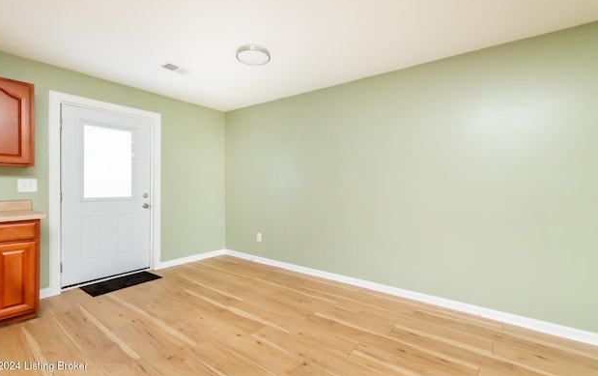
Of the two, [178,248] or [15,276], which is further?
[178,248]

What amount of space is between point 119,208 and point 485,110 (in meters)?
4.29

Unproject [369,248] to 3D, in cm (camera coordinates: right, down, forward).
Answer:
(84, 72, 320)

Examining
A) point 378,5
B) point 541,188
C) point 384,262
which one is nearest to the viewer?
point 378,5

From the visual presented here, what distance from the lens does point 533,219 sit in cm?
234

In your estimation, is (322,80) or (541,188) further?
(322,80)

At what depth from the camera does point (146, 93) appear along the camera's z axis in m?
3.68

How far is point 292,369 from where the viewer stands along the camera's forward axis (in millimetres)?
1792

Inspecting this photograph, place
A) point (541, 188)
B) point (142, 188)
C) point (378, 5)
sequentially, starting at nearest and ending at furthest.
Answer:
point (378, 5)
point (541, 188)
point (142, 188)

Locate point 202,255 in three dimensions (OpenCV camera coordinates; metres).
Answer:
(-1.58, 1.10, 4.36)

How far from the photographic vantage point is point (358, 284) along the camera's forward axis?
3268 mm

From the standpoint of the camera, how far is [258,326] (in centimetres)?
233

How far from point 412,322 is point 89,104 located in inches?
164

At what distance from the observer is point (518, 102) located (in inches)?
94.1

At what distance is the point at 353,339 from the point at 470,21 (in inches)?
106

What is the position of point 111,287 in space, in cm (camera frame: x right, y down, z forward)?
(-219, 116, 311)

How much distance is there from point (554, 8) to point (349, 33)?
4.79 ft

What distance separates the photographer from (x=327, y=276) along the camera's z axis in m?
3.53

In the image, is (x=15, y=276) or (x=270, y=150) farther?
(x=270, y=150)

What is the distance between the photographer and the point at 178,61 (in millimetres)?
2807

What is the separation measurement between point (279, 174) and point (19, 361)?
3.07m

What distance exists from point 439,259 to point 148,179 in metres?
3.77

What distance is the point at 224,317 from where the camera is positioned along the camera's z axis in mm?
2478
